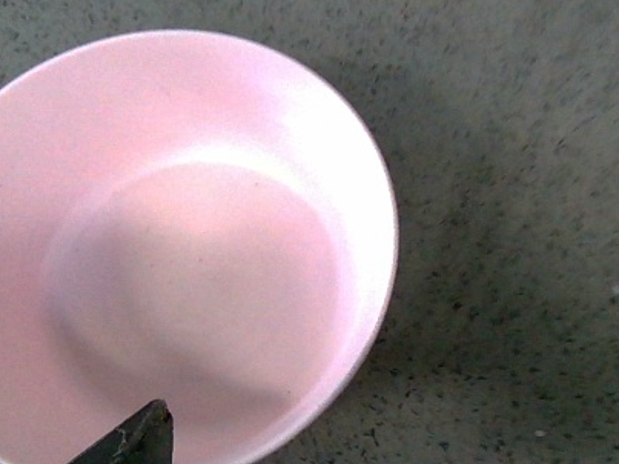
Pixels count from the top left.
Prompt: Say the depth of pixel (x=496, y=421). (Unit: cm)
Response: That's 15.9 centimeters.

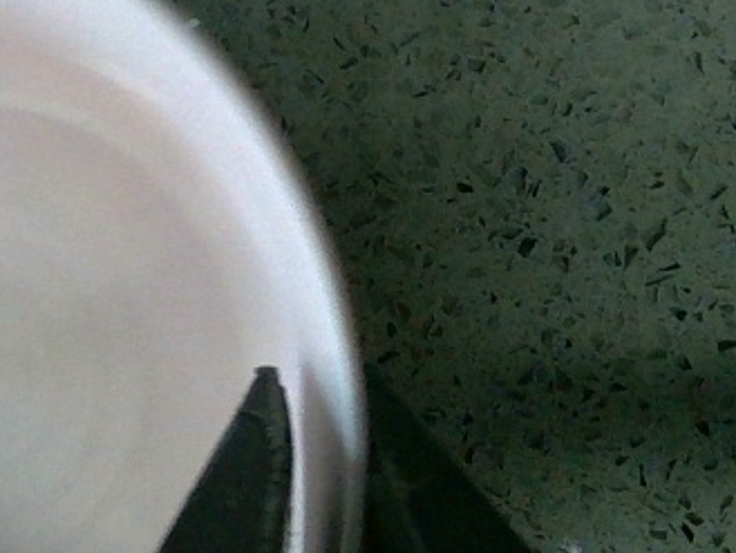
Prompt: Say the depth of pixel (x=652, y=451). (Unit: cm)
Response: That's 12.7 centimeters.

